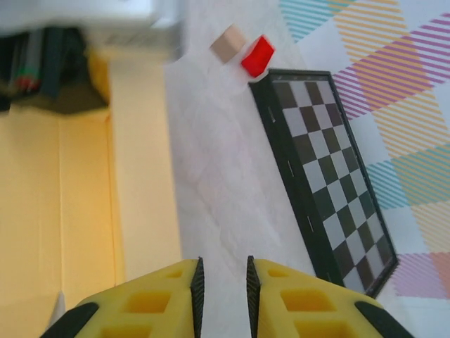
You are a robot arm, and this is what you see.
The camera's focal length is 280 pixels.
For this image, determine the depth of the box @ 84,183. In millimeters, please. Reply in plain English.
Along the camera's viewing axis, the box @ 84,183 is 229 mm out.
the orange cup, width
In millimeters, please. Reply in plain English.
No orange cup in view, so I can't say.
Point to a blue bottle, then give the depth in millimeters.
I don't see a blue bottle.
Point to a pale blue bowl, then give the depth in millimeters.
I can't spot any pale blue bowl.
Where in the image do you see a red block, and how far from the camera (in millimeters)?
258,55, 399 mm
